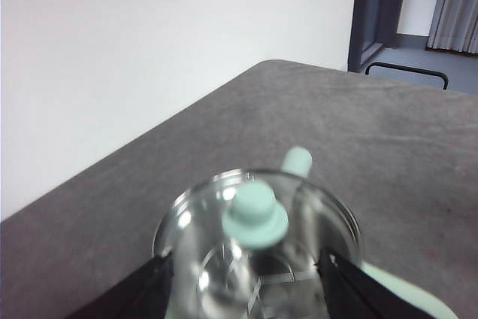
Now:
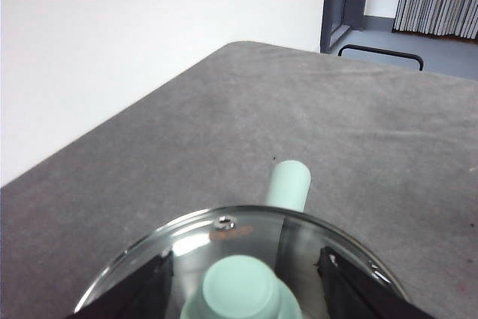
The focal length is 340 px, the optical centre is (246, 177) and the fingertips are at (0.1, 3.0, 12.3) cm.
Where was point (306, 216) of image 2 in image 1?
[303, 178]
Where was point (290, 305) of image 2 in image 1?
[281, 212]
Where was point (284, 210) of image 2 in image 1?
[288, 174]
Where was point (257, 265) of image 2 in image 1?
[264, 187]
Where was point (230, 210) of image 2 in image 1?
[253, 170]
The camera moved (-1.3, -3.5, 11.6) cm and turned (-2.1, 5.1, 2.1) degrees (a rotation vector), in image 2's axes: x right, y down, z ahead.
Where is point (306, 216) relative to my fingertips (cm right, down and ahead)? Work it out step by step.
Same point in image 1: (303, 178)
Lens distortion: small
Without the rotation = (303, 178) rotated by (2.1, -5.1, -2.1) degrees = (272, 164)
Parallax in y = 164 - 216 = -52 px
Pixels from centre = 164 - 177 = -13 px
Depth = (focal length × move down - pixels from centre × move ahead) / parallax = (340 × (-3.5) - (-13) × 11.6) / (-52) = (-1190 - (-150.8)) / (-52) = -1039.2 / (-52) = 20.0 cm
Right of the camera = (x - centre x) × depth / focal length = (306 - 246) × 20.0 / 340 = 3.5 cm
Down from the camera = (y - centre y) × depth / focal length = (216 - 177) × 20.0 / 340 = 2.3 cm
From the fingertips = (right, down, depth) - fingertips = (3.5, 2.3, 20.0) - (0.1, 3.0, 12.3) = (3.4, -0.7, 7.7) cm
Would closing now pinch that exact spot? no
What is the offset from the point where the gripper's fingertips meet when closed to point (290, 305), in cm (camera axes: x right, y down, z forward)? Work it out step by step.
Same point in image 1: (281, 212)
Lens distortion: small
Without the rotation = (281, 212) rotated by (2.1, -5.1, -2.1) degrees = (252, 199)
Parallax in y = 199 - 305 = -106 px
Pixels from centre = 199 - 177 = 22 px
Depth = (focal length × move down - pixels from centre × move ahead) / parallax = (340 × (-3.5) - 22 × 11.6) / (-106) = (-1190 - 255.2) / (-106) = -1445.2 / (-106) = 13.6 cm
Right of the camera = (x - centre x) × depth / focal length = (290 - 246) × 13.6 / 340 = 1.8 cm
Down from the camera = (y - centre y) × depth / focal length = (305 - 177) × 13.6 / 340 = 5.1 cm
From the fingertips = (right, down, depth) - fingertips = (1.8, 5.1, 13.6) - (0.1, 3.0, 12.3) = (1.7, 2.1, 1.3) cm
Would closing now pinch that exact spot? no
